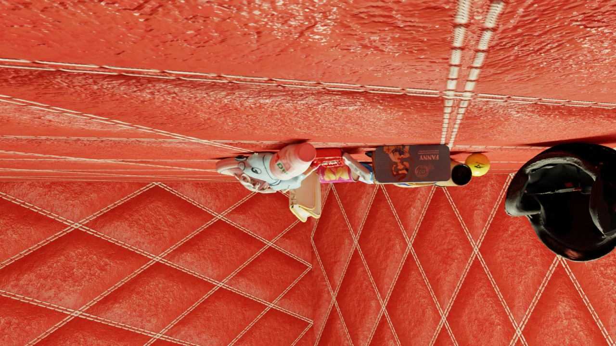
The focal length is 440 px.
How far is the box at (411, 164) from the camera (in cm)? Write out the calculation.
Edges: (372, 165), (449, 163)
Physical size across the line of sight ≈ 17.4 cm
Size in pixels = √((449 − 372)² + (165 − 163)²) = 77 px
Distance from the camera = focal length × physical size ÷ size in pixels = 440 × 17.4 ÷ 77 = 99.4 cm
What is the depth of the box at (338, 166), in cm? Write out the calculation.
Edges: (311, 167), (366, 167)
Physical size across the line of sight ≈ 13.8 cm
Size in pixels = 366 − 311 = 55 px
Distance from the camera = focal length × physical size ÷ size in pixels = 440 × 13.8 ÷ 55 = 110.4 cm
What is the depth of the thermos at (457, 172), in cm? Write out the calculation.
Edges: (435, 183), (468, 182)
Physical size across the line of sight ≈ 9.4 cm
Size in pixels = √((468 − 435)² + (183 − 182)²) = 33 px
Distance from the camera = focal length × physical size ÷ size in pixels = 440 × 9.4 ÷ 33 = 125.3 cm
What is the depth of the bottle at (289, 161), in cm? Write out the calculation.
Edges: (270, 171), (315, 149)
Physical size across the line of sight ≈ 10.7 cm
Size in pixels = √((315 − 270)² + (171 − 149)²) = 50 px
Distance from the camera = focal length × physical size ÷ size in pixels = 440 × 10.7 ÷ 50 = 94.2 cm
